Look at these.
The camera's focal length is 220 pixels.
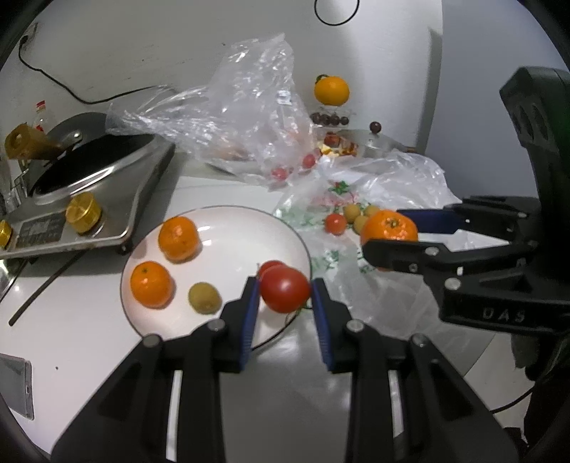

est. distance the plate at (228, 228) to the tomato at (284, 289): 15.0 cm
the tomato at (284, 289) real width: 2.6 cm
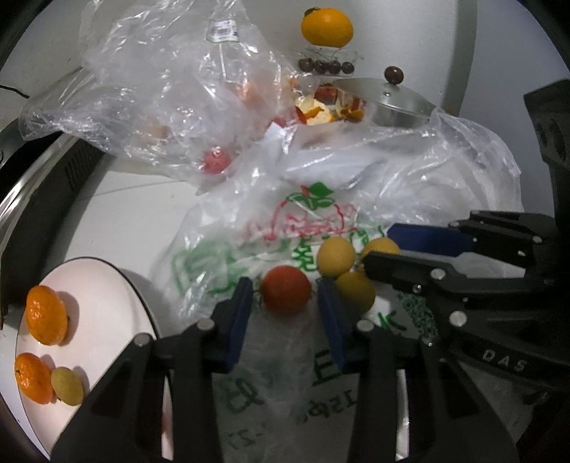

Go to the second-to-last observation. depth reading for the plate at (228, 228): 24.5 cm
